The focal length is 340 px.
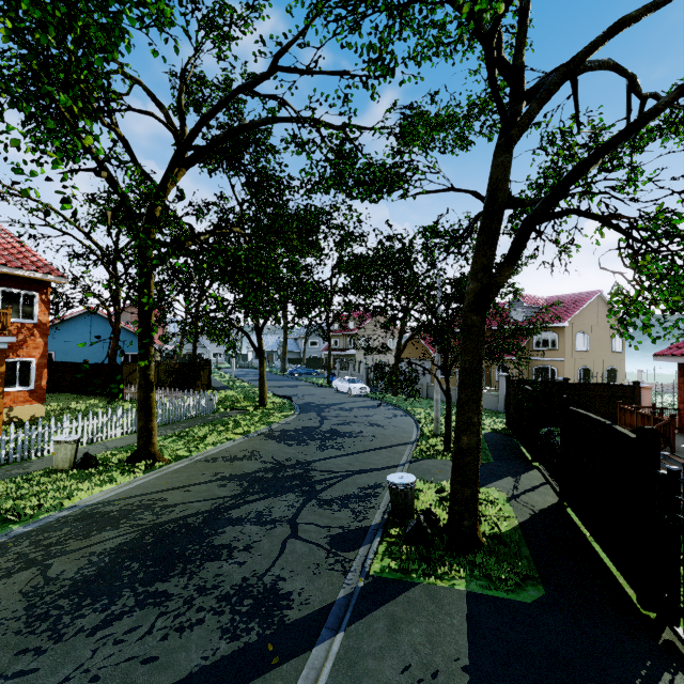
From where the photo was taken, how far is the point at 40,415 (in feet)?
52.0

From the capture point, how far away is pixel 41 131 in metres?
8.35

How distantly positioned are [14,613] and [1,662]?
2.99 feet

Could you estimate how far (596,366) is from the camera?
30.9 meters

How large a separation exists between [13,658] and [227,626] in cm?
245

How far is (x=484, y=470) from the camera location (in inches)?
429

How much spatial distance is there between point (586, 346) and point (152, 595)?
35191 millimetres

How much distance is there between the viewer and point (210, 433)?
14742mm

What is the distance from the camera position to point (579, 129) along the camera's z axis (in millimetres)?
8281

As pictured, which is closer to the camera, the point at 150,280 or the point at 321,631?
the point at 321,631

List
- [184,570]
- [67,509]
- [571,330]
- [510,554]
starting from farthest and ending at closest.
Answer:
[571,330]
[67,509]
[510,554]
[184,570]

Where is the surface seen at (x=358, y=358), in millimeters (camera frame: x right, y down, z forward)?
(2349, 2349, 48500)

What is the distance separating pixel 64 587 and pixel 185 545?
1.80 m

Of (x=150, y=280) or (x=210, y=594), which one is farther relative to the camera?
(x=150, y=280)

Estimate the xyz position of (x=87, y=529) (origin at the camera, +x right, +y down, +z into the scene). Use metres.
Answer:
(-5.26, 3.87, 7.05)

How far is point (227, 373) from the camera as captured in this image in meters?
50.4

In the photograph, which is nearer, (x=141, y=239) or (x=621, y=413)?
(x=141, y=239)

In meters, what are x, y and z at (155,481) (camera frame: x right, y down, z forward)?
(-5.28, 3.95, 9.68)

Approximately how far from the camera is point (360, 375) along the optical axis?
38.2 m

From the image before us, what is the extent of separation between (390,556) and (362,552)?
533 mm

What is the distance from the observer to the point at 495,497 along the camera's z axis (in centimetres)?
881

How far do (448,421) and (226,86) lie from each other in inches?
573

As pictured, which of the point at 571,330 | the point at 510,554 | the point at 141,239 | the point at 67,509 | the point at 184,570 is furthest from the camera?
the point at 571,330
